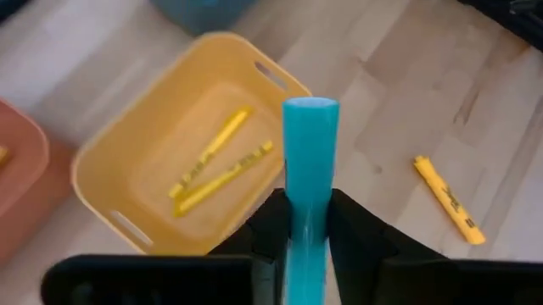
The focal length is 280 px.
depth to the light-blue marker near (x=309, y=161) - 8.4 cm
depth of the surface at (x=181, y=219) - 30.0 cm
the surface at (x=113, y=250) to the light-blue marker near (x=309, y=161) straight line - 29.0 cm
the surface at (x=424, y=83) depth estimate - 37.9 cm
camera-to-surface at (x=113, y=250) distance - 28.8 cm
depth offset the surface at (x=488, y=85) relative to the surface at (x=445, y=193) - 5.6 cm
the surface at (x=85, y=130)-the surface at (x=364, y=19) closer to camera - The surface at (x=85, y=130)
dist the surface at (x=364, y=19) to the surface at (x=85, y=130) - 39.3 cm
